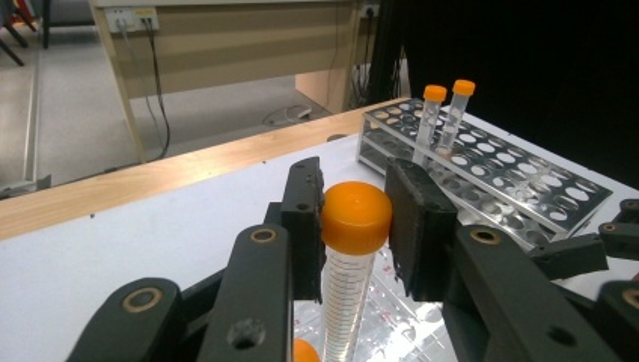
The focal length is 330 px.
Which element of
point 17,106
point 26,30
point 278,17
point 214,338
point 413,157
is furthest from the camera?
point 26,30

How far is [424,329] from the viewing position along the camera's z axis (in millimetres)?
258

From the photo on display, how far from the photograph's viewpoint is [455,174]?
339 millimetres

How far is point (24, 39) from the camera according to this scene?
289.8 cm

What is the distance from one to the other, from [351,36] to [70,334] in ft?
5.749

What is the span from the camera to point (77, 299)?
260 millimetres

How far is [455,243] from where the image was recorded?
0.073 metres

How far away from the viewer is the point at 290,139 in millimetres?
526

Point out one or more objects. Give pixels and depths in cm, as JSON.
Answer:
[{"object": "orange-capped tube", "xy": [347, 278], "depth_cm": 10.0}]

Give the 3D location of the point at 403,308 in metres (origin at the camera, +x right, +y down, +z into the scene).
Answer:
(0.070, 0.107, 0.274)

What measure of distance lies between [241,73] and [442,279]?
1601 millimetres

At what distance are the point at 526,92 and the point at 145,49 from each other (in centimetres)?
140.3

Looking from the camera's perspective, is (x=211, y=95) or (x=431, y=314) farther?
(x=211, y=95)

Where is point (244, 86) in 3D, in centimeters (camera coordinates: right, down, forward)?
(-55.7, -70.7, 245.0)

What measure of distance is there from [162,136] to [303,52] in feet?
2.855

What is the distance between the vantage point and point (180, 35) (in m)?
1.324

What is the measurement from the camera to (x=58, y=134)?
1746 millimetres

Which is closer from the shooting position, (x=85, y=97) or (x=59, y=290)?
(x=59, y=290)
